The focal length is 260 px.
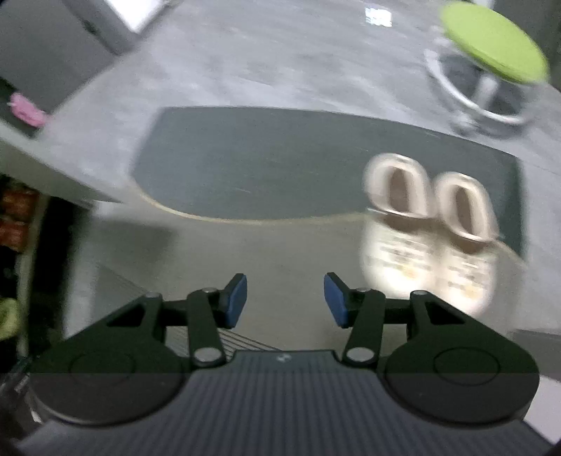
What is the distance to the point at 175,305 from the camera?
0.274ft

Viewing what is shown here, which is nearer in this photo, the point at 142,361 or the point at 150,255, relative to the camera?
the point at 142,361

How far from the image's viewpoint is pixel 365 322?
7.3 cm

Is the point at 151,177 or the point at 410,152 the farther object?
the point at 151,177

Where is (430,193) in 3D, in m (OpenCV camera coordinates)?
(0.256, -0.066, 0.407)

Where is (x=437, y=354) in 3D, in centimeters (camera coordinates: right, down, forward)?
(3.9, 3.2, 5.3)

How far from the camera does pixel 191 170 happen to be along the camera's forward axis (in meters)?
0.544

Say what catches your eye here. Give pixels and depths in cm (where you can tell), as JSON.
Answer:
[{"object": "dark doormat", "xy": [281, 165], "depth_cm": 49.5}, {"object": "floor", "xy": [281, 246], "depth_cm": 45.1}, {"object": "green stool", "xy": [491, 42]}]

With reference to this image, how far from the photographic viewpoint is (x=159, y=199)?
1.787 feet

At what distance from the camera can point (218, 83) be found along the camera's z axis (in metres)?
0.612

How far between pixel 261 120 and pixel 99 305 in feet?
1.955

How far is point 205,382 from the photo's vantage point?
0.049 m

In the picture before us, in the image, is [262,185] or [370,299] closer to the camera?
[370,299]

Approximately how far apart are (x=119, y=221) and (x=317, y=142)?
508 millimetres

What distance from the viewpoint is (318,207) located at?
0.454 metres

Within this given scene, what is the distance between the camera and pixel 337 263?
0.419m

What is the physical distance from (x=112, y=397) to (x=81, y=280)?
2.433ft

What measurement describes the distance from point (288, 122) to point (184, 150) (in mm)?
253
